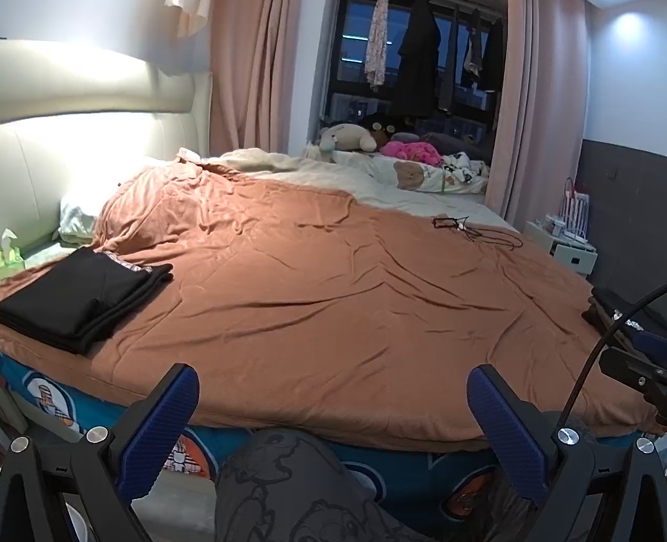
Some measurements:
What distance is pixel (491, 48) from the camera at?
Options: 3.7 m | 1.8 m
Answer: 1.8 m
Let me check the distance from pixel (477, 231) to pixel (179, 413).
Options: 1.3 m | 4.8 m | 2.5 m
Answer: 1.3 m
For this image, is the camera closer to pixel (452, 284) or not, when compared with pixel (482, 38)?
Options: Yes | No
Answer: Yes
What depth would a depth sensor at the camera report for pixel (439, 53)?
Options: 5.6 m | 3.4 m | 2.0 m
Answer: 2.0 m
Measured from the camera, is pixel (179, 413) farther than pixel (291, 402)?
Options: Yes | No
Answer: No
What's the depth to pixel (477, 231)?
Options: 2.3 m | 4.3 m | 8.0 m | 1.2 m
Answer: 1.2 m
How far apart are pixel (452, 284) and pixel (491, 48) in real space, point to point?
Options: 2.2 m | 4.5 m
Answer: 2.2 m
